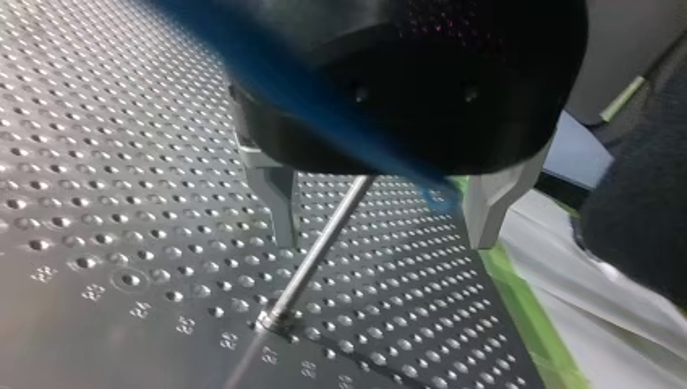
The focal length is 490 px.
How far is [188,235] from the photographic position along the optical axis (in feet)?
0.881

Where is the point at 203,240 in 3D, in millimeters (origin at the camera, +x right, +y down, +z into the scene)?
(-80, 17, 270)

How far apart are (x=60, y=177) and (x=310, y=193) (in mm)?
180

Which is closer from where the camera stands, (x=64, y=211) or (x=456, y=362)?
(x=64, y=211)

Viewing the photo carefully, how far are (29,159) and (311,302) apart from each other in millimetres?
163

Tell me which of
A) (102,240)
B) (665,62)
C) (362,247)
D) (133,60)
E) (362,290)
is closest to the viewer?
(102,240)

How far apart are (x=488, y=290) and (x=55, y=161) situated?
0.322 meters

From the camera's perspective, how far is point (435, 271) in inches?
15.27

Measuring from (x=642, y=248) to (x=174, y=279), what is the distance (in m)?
0.738

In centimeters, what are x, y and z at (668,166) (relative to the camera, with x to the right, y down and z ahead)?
(47.0, -6.4, 72.7)

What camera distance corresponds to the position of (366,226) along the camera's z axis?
0.392 metres

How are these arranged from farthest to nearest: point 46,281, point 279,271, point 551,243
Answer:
point 551,243, point 279,271, point 46,281

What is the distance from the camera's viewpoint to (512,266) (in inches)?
19.24

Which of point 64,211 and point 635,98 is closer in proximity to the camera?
point 64,211

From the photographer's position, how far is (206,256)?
0.854 ft

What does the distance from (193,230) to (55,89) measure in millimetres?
147

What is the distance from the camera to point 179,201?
0.958 feet

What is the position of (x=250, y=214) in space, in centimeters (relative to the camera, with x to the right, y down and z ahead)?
(-6.4, 0.3, 31.7)

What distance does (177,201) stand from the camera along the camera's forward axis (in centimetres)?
29.1

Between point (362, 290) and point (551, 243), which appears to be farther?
point (551, 243)

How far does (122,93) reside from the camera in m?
0.370

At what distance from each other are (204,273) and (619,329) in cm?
43.7

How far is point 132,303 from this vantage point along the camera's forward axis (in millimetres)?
210
